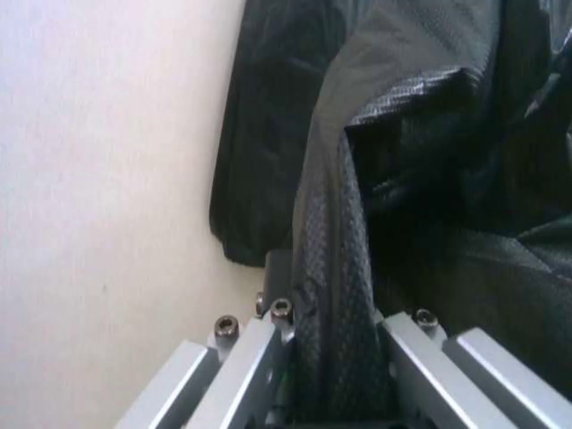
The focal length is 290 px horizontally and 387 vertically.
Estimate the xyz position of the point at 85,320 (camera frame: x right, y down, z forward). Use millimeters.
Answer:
(-240, 91, 346)

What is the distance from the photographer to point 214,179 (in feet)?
1.032

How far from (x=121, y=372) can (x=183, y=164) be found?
0.745 ft

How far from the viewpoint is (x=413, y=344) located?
84 millimetres

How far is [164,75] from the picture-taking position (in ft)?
0.920

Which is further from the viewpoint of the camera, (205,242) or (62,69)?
(205,242)

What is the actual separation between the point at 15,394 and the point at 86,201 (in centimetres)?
21.8

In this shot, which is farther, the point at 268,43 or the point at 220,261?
the point at 220,261

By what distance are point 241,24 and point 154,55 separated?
0.085 metres

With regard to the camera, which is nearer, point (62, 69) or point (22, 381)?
point (62, 69)

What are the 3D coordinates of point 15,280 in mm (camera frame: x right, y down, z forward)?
(-294, 50, 315)

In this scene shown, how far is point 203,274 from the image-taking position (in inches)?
14.14

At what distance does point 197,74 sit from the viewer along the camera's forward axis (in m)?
0.286

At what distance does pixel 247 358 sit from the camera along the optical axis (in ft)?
0.265

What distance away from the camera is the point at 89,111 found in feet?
0.911

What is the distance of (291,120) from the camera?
29.9 centimetres

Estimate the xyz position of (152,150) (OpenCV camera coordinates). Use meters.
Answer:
(-0.139, -0.053, 0.302)

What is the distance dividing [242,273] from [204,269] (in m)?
0.047

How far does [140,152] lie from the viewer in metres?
0.301

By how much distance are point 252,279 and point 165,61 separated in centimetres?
21.0

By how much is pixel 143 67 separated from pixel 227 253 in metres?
0.167
